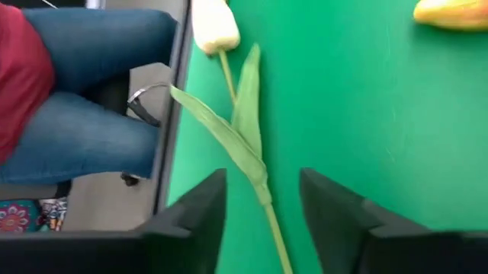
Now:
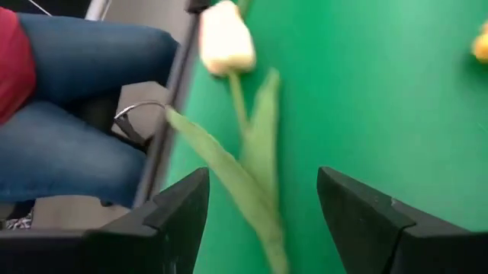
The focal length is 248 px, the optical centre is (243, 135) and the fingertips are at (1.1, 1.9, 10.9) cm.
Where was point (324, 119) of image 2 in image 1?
[299, 86]
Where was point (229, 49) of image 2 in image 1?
[215, 30]
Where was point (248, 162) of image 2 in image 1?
[236, 122]
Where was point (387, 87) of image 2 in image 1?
[351, 54]
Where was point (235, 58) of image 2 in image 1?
[222, 38]
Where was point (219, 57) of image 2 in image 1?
[209, 38]
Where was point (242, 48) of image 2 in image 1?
[228, 27]
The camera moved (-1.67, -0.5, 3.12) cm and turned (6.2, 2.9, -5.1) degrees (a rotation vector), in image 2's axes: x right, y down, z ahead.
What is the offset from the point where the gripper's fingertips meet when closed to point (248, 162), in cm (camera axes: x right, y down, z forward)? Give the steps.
Same point in image 1: (236, 122)
Lens distortion: small
Without the rotation = (236, 122) rotated by (-6.2, -2.9, 5.1) degrees = (223, 148)
Shift in x = 223 - 248 = -25 px
Pixels from centre = 223 - 243 = -20 px
Depth = (focal length * move right - pixels from centre * move ahead) / shift = (248 * (-1.67) - (-20) * 3.12) / (-25) = (-414.16 - (-62.4)) / (-25) = -351.76 / (-25) = 14.1 cm
Right of the camera = (x - centre x) * depth / focal length = (248 - 243) * 14.1 / 248 = 0.3 cm
Down from the camera = (y - centre y) * depth / focal length = (162 - 135) * 14.1 / 248 = 1.5 cm
From the fingertips = (right, down, depth) - fingertips = (0.3, 1.5, 14.1) - (1.1, 1.9, 10.9) = (-0.8, -0.4, 3.2) cm
Between the fingers? no
